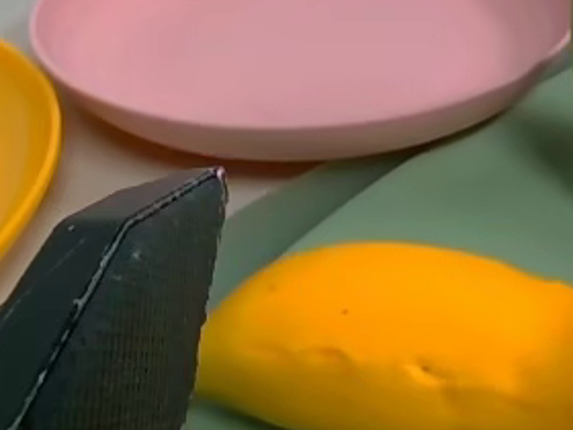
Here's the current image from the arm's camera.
(1) depth of the spot at (330, 168)
Solution: 24 cm
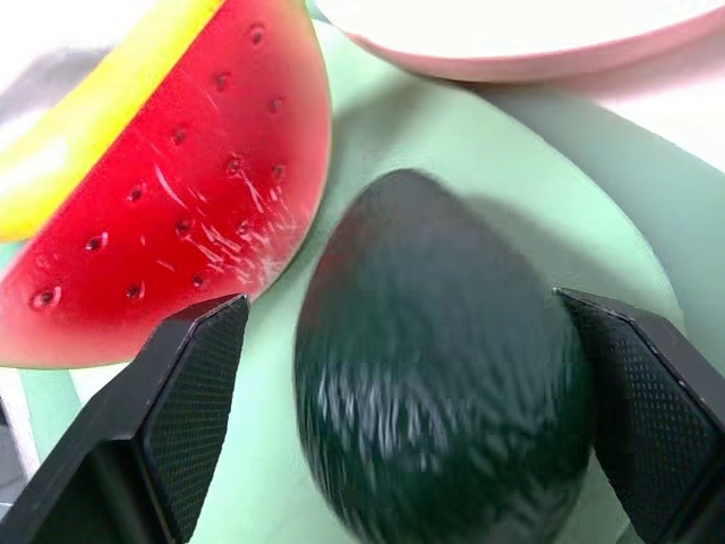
(2) depth of the spot at (623, 410)
Solution: 7 cm
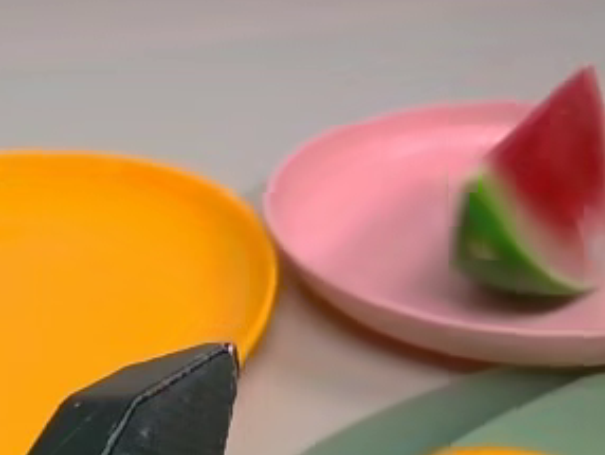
(3) depth of the spot at (551, 371)
Solution: 24 cm
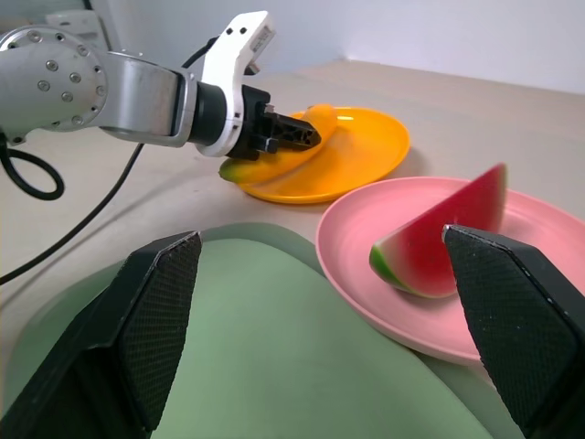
(4) depth of the spot at (203, 125)
Solution: 28 cm
